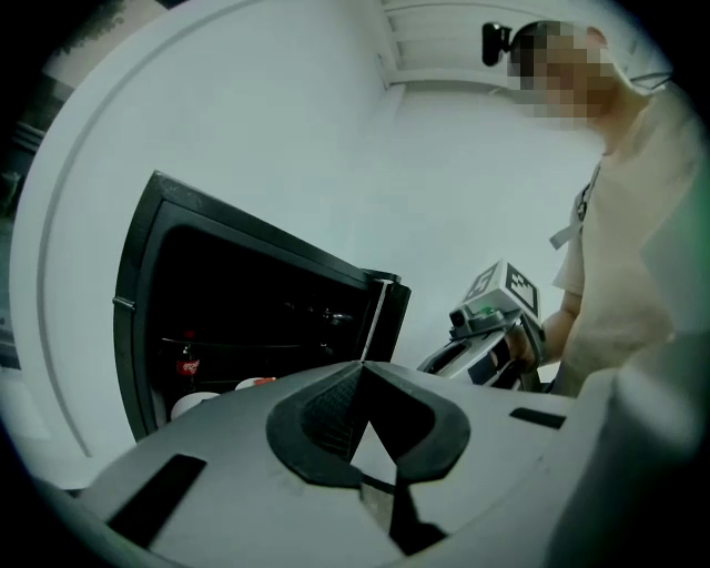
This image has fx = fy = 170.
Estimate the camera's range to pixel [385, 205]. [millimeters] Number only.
785

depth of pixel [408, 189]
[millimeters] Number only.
759

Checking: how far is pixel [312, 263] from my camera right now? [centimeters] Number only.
21.3

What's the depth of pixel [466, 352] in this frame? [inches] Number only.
5.5

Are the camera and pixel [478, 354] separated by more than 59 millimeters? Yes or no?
Yes.

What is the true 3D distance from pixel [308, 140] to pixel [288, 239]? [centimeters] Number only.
64.8

